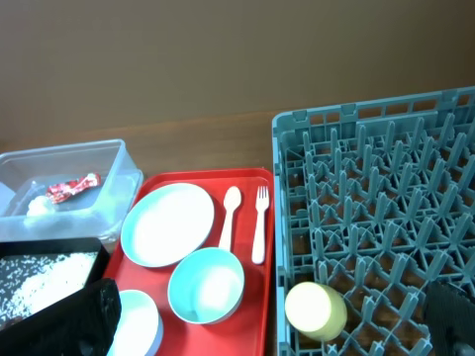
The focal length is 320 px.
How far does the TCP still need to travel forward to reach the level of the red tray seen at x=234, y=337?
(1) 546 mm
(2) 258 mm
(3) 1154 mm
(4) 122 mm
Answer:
2
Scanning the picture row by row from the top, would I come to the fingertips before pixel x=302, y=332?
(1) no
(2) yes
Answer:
2
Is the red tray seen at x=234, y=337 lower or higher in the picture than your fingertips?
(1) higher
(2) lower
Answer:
2
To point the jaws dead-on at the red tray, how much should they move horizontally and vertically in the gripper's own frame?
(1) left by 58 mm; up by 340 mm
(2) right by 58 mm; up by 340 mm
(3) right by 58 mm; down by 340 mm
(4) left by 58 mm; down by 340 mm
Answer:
4
